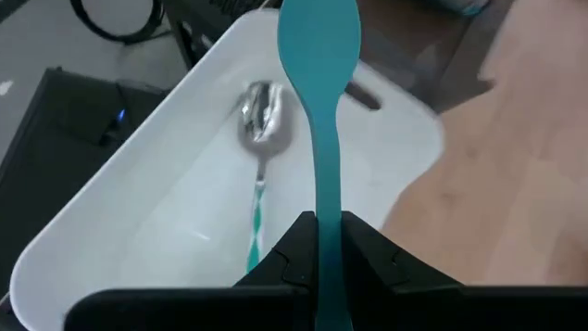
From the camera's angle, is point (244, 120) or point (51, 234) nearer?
point (51, 234)

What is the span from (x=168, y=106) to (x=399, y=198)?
0.598 ft

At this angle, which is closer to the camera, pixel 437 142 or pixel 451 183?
pixel 437 142

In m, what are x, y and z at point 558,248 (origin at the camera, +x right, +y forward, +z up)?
(0.223, 0.247, -0.070)

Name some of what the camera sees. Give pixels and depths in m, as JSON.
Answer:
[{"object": "green-striped handle", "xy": [256, 220], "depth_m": 0.204}, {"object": "teal spoon", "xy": [319, 110], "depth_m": 0.107}]

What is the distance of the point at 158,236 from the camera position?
0.205 meters

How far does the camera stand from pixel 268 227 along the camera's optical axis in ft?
0.709

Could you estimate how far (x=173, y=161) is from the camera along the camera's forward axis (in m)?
0.197

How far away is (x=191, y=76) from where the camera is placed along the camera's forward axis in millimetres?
161

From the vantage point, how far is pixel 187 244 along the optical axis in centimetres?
20.6

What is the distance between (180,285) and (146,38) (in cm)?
121.8

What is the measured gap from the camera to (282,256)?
2.80 inches

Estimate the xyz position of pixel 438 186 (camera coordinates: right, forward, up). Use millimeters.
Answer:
(120, 248, -18)

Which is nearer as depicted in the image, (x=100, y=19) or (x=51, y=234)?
(x=51, y=234)

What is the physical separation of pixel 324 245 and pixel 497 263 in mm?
220

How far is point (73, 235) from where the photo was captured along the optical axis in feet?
0.457

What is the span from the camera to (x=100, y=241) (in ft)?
0.515

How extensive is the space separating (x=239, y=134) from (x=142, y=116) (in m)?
0.457
